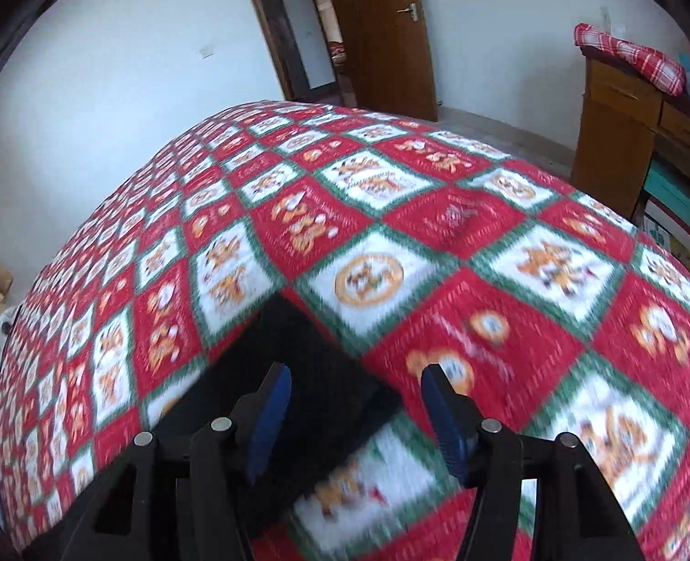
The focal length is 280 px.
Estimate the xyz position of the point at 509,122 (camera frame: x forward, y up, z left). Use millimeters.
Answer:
(1397, 1046, -1052)

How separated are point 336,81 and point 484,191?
13.129 ft

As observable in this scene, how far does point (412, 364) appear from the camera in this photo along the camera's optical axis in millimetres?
147

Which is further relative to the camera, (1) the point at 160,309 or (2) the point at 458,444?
(1) the point at 160,309

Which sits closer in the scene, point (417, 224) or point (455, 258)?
point (455, 258)

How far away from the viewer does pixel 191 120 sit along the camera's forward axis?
151.9cm

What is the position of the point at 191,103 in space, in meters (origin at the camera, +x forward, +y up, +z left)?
(1.439, 1.230, 1.061)

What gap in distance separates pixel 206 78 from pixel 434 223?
2070 mm

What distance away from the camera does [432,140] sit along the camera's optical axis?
0.36m

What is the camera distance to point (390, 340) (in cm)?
16.3

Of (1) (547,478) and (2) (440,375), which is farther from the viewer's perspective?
(2) (440,375)

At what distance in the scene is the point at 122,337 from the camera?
249 mm

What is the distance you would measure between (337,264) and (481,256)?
11.1cm

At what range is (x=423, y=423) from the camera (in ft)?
0.40

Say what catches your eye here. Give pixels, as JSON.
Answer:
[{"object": "door", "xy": [383, 49]}, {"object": "pants", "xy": [305, 370]}]

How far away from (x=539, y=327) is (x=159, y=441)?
0.18 metres

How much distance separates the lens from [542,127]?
1.21 metres

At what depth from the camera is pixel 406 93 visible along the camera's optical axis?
1.86 m
